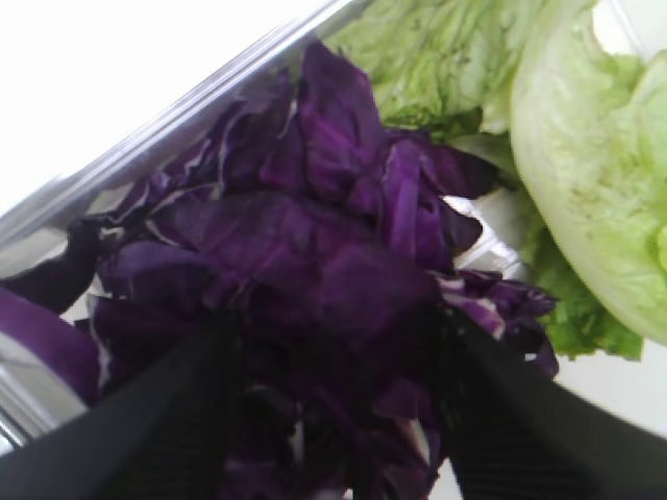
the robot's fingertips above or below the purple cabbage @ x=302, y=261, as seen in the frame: below
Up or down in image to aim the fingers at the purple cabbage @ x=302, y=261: up
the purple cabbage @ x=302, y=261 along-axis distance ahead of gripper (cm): 1.3
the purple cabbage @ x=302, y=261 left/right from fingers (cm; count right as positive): -0.9
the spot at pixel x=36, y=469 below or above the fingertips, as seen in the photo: below
